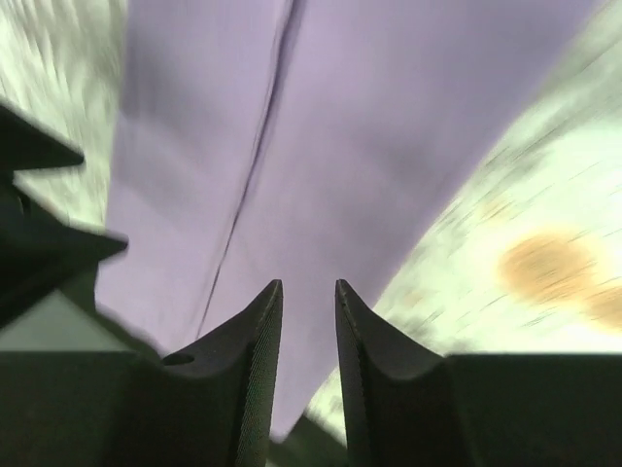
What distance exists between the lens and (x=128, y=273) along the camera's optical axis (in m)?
0.36

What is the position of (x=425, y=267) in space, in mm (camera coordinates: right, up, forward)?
(69, -18, 230)

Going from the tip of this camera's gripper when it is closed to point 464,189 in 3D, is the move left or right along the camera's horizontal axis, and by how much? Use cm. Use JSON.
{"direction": "right", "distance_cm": 8.1}

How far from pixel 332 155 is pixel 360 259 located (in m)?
0.07

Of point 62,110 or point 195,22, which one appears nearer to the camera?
point 195,22

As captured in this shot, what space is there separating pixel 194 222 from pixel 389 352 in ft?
0.80

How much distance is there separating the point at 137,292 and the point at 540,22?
368 millimetres

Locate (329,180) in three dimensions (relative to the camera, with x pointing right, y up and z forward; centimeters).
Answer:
(1.1, 3.4, 22.9)

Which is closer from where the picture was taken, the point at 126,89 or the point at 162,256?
the point at 126,89

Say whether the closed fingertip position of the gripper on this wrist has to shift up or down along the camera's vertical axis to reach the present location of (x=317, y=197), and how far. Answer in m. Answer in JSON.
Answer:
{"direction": "up", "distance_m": 0.044}

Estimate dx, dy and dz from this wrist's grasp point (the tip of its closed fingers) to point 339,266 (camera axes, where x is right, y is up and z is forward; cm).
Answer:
(2.0, 0.0, 10.6)

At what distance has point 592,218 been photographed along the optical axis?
0.594ft

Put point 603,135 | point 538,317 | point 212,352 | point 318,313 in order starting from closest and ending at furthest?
point 212,352
point 603,135
point 538,317
point 318,313

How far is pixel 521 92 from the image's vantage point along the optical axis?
0.557 feet

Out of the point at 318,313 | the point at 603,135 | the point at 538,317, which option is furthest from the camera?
the point at 318,313

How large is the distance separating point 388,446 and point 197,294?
0.973 ft

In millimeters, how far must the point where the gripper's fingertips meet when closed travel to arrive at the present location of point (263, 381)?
59

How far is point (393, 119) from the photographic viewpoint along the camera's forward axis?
7.81 inches

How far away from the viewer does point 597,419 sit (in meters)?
0.03

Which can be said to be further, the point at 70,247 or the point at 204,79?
the point at 204,79

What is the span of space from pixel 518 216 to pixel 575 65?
0.07 m

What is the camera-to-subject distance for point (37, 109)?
12.19 inches

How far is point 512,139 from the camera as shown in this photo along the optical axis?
0.18 meters

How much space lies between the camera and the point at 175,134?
0.26 metres

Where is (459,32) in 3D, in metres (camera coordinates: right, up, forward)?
(0.066, 0.091, 0.168)

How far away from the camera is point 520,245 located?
201mm

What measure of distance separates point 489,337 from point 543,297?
4.2cm
